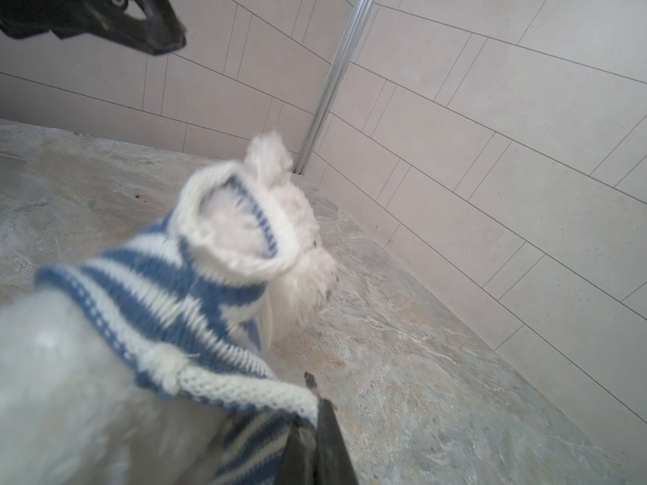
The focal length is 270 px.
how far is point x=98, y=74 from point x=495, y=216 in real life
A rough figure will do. 83 cm.
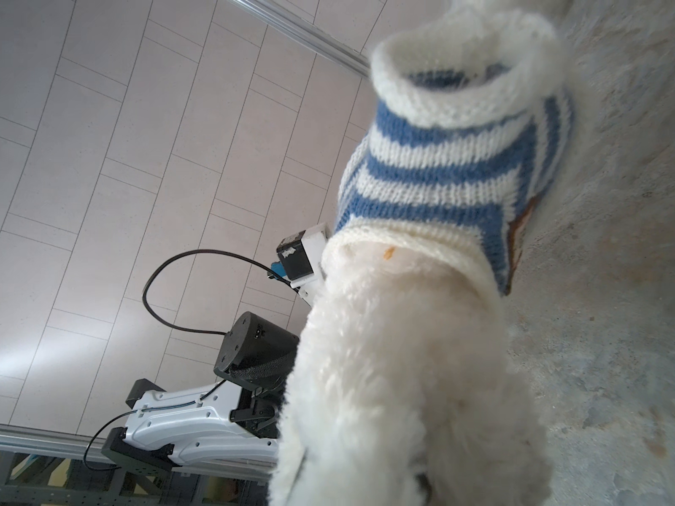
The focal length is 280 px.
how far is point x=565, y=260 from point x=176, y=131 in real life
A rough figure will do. 79 cm.
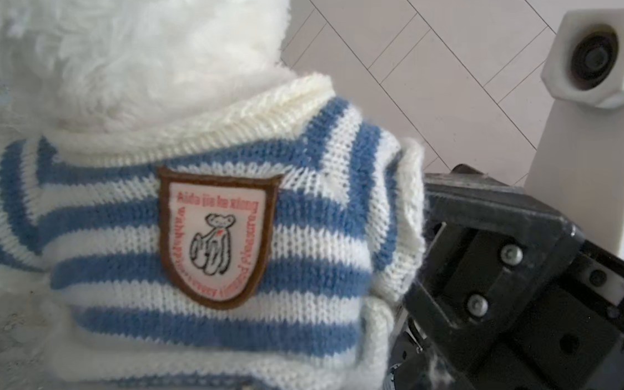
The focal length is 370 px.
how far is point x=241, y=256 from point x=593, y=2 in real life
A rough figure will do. 70 cm.
